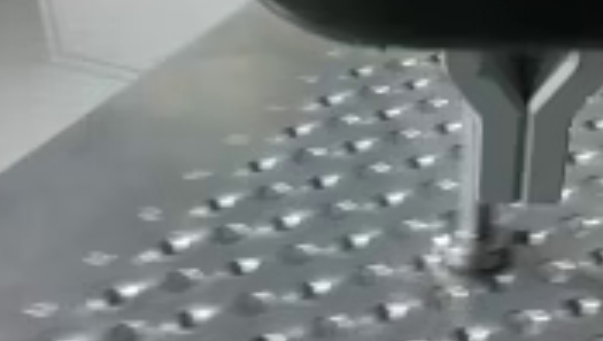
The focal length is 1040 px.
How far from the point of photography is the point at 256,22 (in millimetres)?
375

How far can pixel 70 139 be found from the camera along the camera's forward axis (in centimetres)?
31.5

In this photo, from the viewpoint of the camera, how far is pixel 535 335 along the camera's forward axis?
0.23m

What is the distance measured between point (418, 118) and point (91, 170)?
95 millimetres

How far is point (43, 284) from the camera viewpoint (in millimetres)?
260

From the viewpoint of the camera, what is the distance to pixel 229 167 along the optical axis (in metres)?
0.30

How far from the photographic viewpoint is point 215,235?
27.5cm

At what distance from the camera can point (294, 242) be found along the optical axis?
0.27 meters

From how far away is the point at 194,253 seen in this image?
26.7 cm

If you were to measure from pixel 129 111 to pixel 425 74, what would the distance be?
0.305 feet

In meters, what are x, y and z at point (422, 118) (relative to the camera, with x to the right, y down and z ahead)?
(0.036, -0.015, 0.314)

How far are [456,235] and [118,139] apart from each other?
10.9cm

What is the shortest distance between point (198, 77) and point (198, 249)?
9.1 centimetres

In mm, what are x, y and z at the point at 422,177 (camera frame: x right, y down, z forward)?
(33, 2, 288)

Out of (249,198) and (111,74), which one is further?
(111,74)

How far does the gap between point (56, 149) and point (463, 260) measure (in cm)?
12.5

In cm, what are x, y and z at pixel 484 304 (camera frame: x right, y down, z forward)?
(4.2, 3.1, 24.3)

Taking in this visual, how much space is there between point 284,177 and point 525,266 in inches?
2.92

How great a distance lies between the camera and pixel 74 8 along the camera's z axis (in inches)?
69.54
